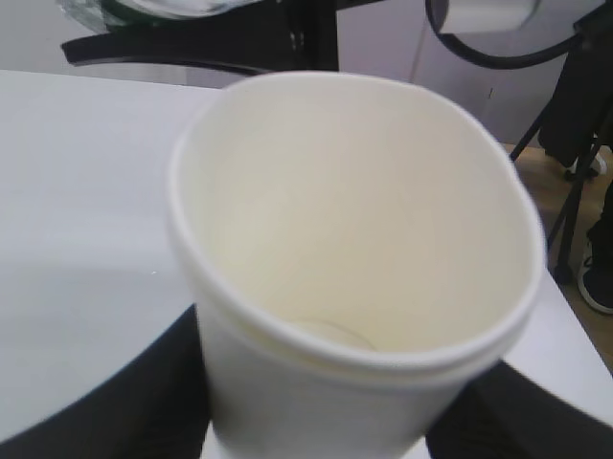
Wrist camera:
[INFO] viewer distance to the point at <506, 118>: 185.8 cm
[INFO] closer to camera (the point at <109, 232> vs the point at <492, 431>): the point at <492, 431>
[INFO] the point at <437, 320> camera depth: 10.2 cm
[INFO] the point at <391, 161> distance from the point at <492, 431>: 6.1 cm
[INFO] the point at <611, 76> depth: 120.3 cm
